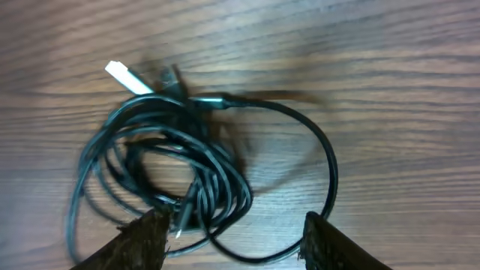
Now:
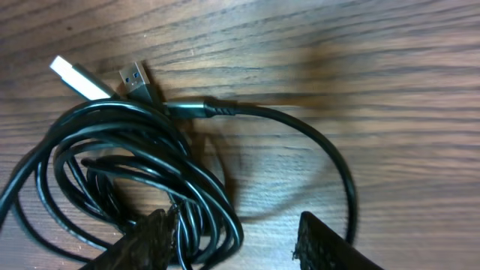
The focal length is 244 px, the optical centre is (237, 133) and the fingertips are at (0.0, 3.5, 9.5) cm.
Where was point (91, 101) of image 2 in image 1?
[139, 95]
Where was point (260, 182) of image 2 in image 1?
[263, 161]
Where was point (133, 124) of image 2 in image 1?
[168, 112]
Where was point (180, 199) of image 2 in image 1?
[202, 172]
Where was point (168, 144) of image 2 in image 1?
[194, 128]
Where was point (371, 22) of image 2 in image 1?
[348, 38]
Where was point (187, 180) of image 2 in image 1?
[211, 155]
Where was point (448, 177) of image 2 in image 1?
[407, 154]
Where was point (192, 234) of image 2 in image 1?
[209, 202]
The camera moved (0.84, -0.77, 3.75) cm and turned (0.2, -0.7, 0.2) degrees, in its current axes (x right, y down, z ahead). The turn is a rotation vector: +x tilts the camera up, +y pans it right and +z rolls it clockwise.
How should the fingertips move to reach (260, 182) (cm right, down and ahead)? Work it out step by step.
In image 1: (263, 161)
Lens distortion: small
Corrected for the turn = (263, 161) rotated by (-0.2, 0.7, -0.2) degrees = (266, 162)
Disparity in y = 162 − 182 = -20 px
Pixels from centre = 162 − 133 = 29 px
Depth = (focal length × move down − pixels from centre × move ahead) / disparity = (244 × (-0.77) − 29 × 3.75) / (-20) = (-187.88 − 108.75) / (-20) = -296.63 / (-20) = 14.8 cm
Right of the camera = (x − centre x) × depth / focal length = (260 − 237) × 14.8 / 244 = 1.4 cm
Down from the camera = (y − centre y) × depth / focal length = (182 − 133) × 14.8 / 244 = 3.0 cm
Offset = (right, down, depth) − fingertips = (1.4, 3.0, 14.8) − (0.0, 3.5, 9.5) = (1.4, -0.5, 5.3) cm
Between the fingers? no
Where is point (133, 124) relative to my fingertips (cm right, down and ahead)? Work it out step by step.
In image 1: (168, 112)
Lens distortion: small
Corrected for the turn = (168, 112) rotated by (-0.2, 0.7, -0.2) degrees = (171, 113)
Disparity in x = 171 − 133 = 38 px
Pixels from centre = 171 − 237 = -66 px
Depth = (focal length × move right − pixels from centre × move ahead) / disparity = (244 × 0.84 − (-66) × 3.75) / 38 = (204.96 − (-247.5)) / 38 = 452.46 / 38 = 11.9 cm
Right of the camera = (x − centre x) × depth / focal length = (133 − 237) × 11.9 / 244 = -5.1 cm
Down from the camera = (y − centre y) × depth / focal length = (124 − 133) × 11.9 / 244 = -0.4 cm
Offset = (right, down, depth) − fingertips = (-5.1, -0.4, 11.9) − (0.0, 3.5, 9.5) = (-5.1, -3.9, 2.4) cm
Between the fingers? no
